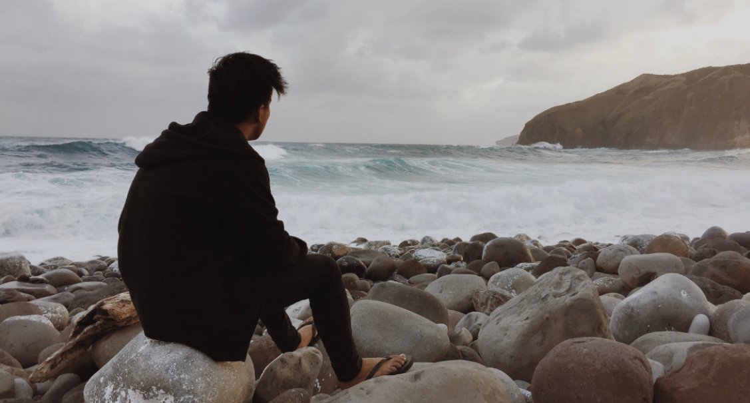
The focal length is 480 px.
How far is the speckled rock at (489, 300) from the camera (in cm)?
407.4
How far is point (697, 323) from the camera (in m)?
2.955
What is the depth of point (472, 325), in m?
3.600
